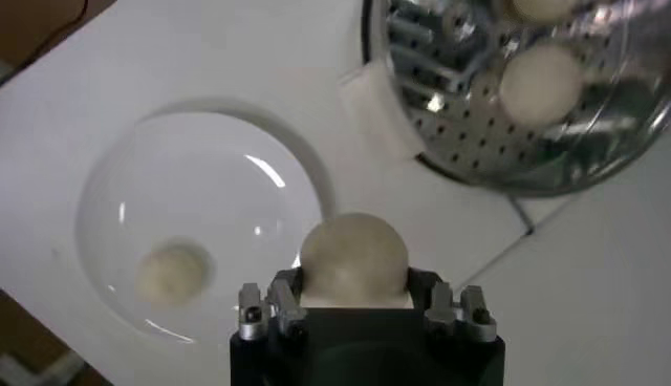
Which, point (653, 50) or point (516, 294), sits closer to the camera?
point (653, 50)

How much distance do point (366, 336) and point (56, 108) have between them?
1.577ft

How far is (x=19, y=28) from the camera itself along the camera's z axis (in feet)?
3.45

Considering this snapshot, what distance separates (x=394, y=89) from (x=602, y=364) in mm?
685

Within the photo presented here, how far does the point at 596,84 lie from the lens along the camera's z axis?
36.9 cm

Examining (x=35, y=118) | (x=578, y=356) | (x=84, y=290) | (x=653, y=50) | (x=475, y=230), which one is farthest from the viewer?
(x=578, y=356)

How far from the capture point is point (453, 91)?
0.35 meters

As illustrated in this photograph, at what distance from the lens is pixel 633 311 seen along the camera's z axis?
0.62 meters

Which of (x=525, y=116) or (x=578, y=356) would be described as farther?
(x=578, y=356)

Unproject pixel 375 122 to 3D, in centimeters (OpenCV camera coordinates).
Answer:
(3.1, -6.4, 29.8)

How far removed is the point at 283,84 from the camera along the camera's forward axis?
46.2 centimetres

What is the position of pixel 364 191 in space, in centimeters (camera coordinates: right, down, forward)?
(3.6, -0.8, 50.5)

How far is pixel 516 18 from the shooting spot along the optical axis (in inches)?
13.67

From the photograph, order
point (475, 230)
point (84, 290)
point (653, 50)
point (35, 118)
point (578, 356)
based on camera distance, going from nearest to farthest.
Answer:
1. point (653, 50)
2. point (35, 118)
3. point (84, 290)
4. point (475, 230)
5. point (578, 356)

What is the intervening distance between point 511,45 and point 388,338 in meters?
0.33

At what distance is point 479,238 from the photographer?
1.809 ft

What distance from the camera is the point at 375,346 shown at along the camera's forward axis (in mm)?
138

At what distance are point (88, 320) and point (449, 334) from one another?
0.52 meters

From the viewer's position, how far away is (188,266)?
0.47 m

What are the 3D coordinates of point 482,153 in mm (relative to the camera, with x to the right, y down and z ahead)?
(153, -46, 369)

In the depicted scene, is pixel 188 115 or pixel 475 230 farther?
pixel 475 230

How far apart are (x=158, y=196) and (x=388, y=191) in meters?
0.32

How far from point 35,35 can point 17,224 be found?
97.0 centimetres
